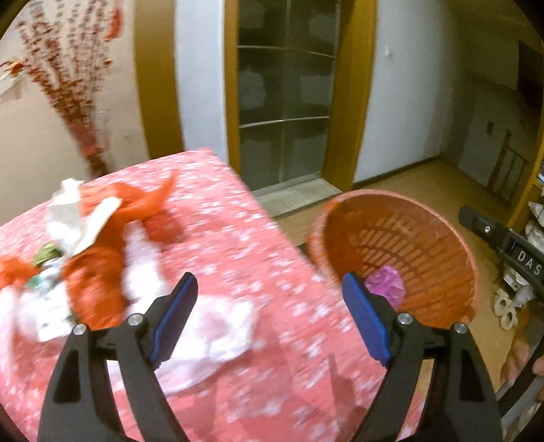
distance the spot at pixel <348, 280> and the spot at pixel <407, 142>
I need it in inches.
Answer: 97 in
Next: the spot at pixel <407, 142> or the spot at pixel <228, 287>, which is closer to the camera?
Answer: The spot at pixel <228, 287>
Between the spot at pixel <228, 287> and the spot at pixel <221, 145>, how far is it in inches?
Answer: 35 in
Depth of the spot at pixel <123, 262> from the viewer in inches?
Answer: 7 in
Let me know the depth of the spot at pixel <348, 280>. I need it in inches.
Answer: 4 in
